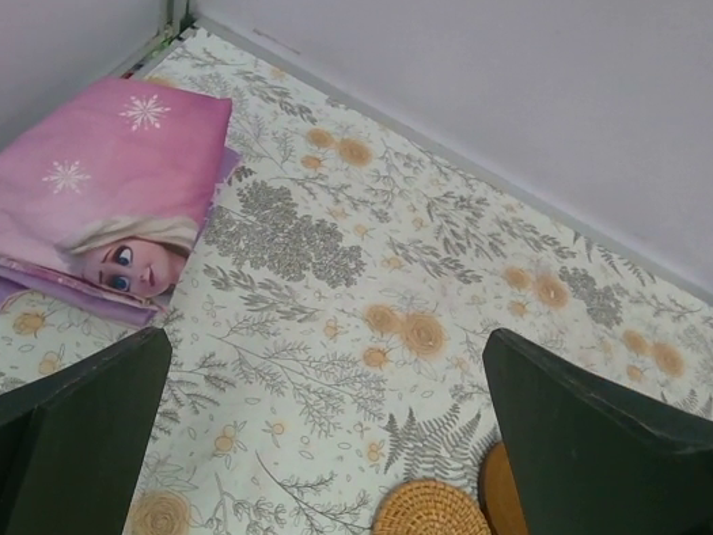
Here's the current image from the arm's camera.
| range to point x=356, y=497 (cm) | 39.1 |
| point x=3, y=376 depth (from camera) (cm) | 35.5 |
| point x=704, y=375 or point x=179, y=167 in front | point x=179, y=167 |
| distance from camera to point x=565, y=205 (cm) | 64.8 |
